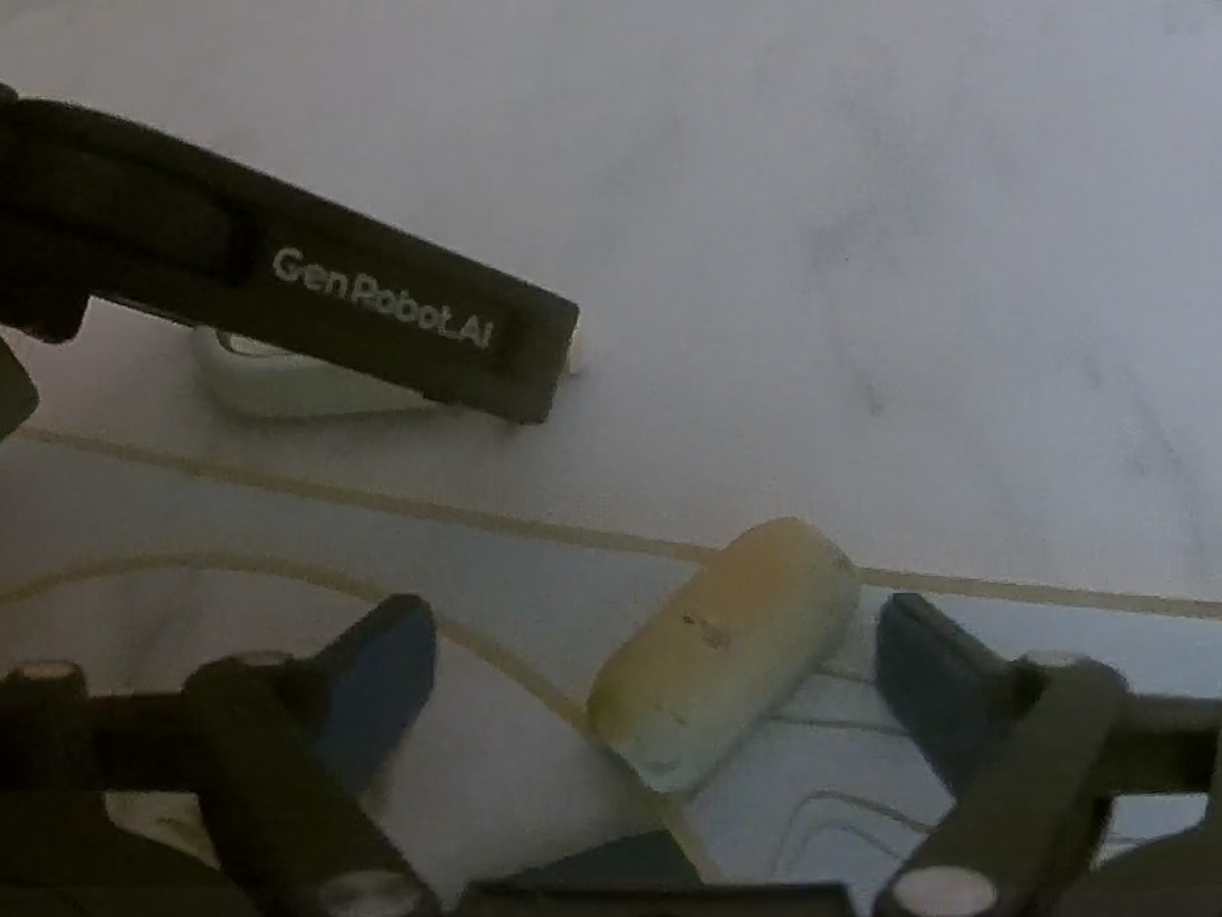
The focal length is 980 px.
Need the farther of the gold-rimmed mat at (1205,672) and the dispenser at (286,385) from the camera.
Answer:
The dispenser.
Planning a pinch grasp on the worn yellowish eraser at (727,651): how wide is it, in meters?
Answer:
Around 0.023 meters.
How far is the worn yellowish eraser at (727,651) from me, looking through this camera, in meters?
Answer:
Around 0.132 meters.
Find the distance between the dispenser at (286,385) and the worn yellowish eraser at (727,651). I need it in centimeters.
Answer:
Around 10.9 centimeters.
